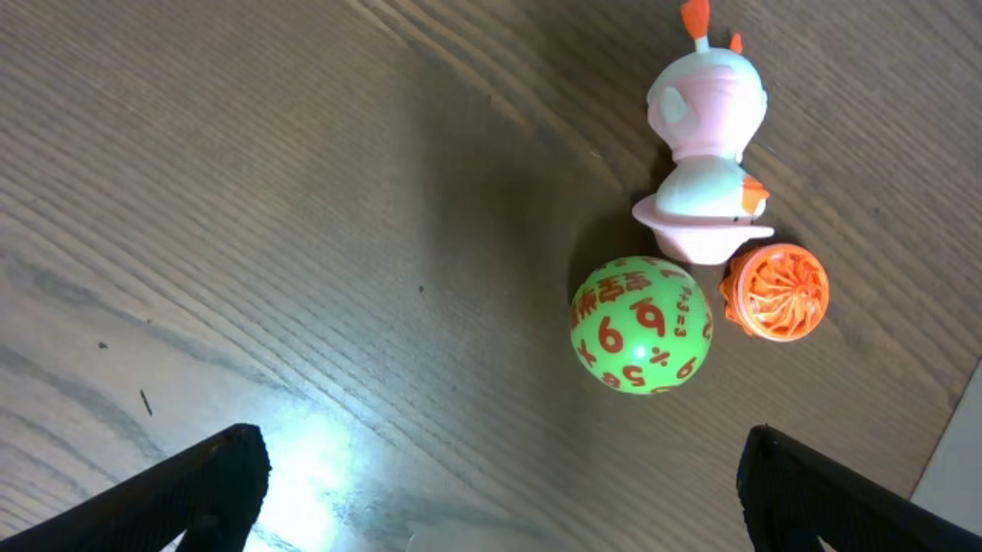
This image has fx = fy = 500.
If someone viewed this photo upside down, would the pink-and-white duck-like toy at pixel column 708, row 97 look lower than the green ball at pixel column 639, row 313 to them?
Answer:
yes
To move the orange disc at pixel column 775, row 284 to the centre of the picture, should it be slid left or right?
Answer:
left
